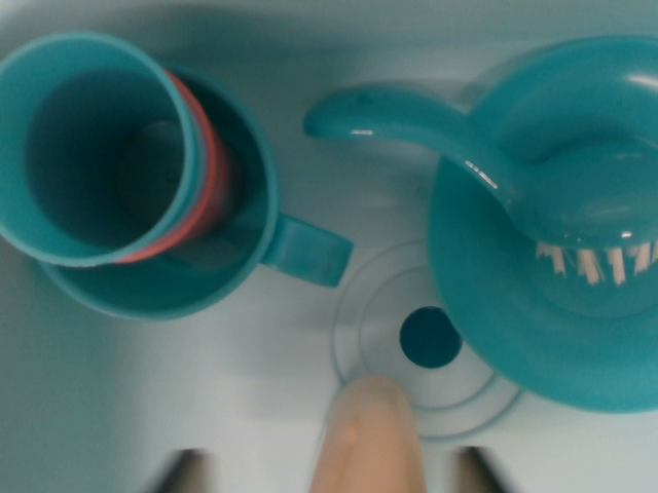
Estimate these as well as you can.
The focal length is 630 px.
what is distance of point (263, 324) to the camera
7.3 inches.
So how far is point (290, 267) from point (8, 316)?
2.5 inches.
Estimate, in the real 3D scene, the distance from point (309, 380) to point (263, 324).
0.9 inches.
